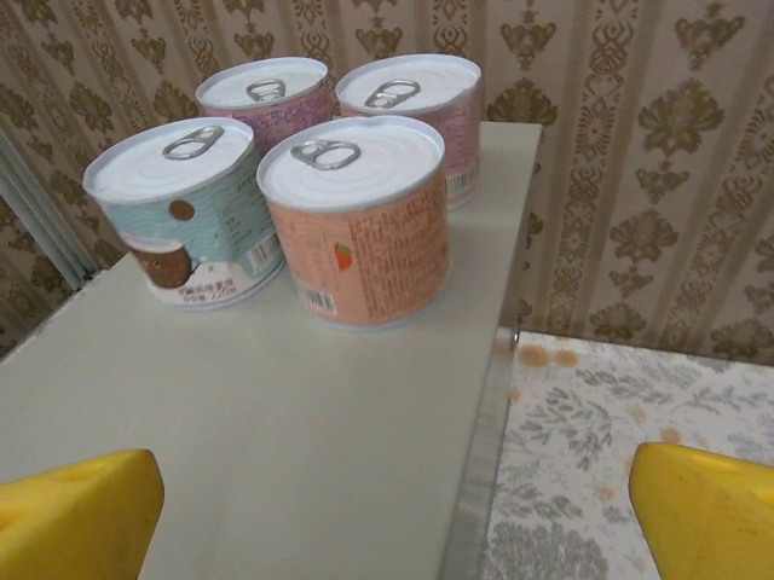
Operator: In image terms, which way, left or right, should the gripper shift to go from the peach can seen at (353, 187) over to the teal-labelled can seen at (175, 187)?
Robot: left
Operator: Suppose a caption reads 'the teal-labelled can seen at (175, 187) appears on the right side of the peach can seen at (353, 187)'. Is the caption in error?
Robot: yes
